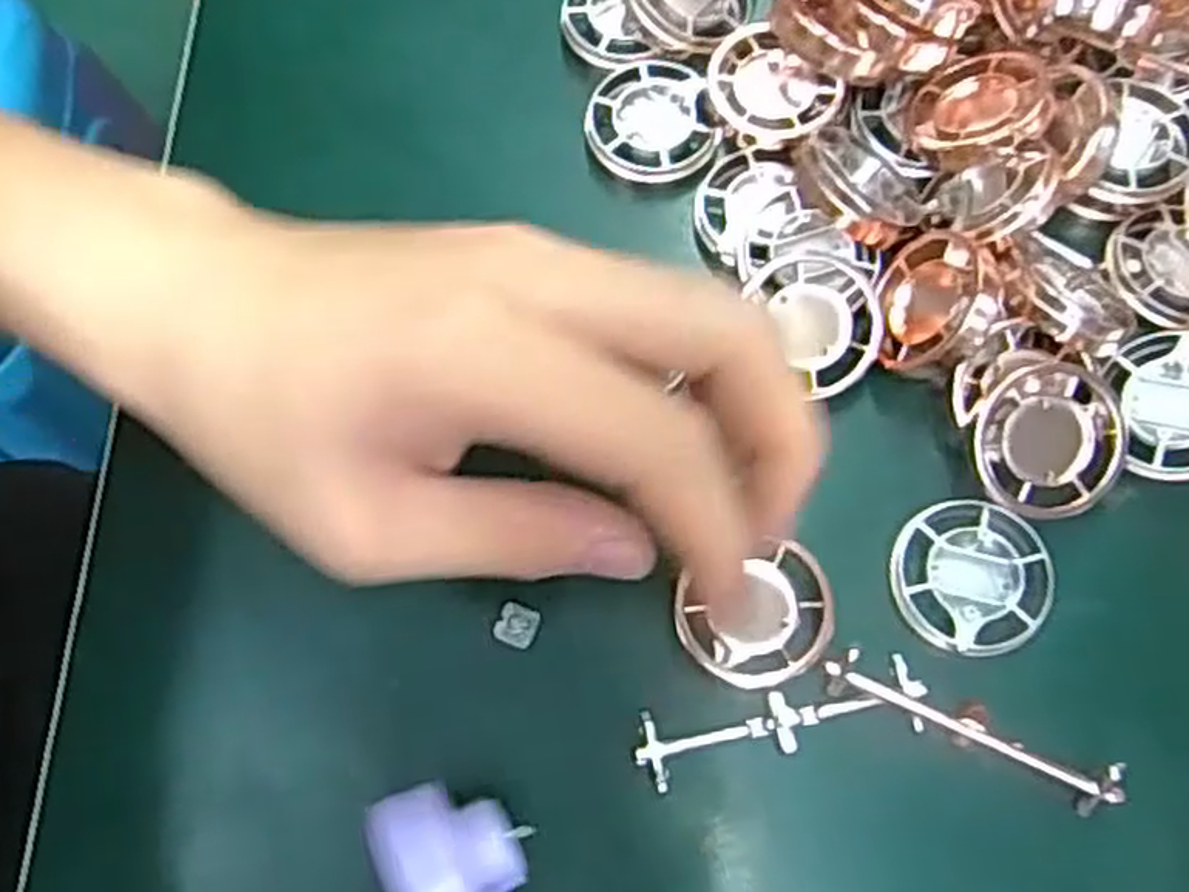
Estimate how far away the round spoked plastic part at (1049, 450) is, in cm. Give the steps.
Opposite edges: (1051, 360), (1051, 520)
True span ≈ 4.1 cm
Span in the image = 520 - 360 = 160 px
Focal length ≈ 1120 px
Distance from the camera = focal length × true span / span in the image = 1120 × 4.1 / 160 = 28.7 cm
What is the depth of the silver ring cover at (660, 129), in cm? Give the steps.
Opposite edges: (582, 129), (721, 129)
True span ≈ 4.1 cm
Span in the image = 721 - 582 = 139 px
Distance from the camera = focal length × true span / span in the image = 1120 × 4.1 / 139 = 33.0 cm
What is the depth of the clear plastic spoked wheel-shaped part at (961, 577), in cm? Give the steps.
Opposite edges: (888, 577), (1055, 577)
True span ≈ 4.2 cm
Span in the image = 1055 - 888 = 167 px
Distance from the camera = focal length × true span / span in the image = 1120 × 4.2 / 167 = 28.2 cm
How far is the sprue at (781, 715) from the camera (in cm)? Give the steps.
Opposite edges: (632, 759), (909, 671)
True span ≈ 7.1 cm
Span in the image = √((909 - 632)² + (759 - 671)²) = 291 px
Distance from the camera = focal length × true span / span in the image = 1120 × 7.1 / 291 = 27.3 cm
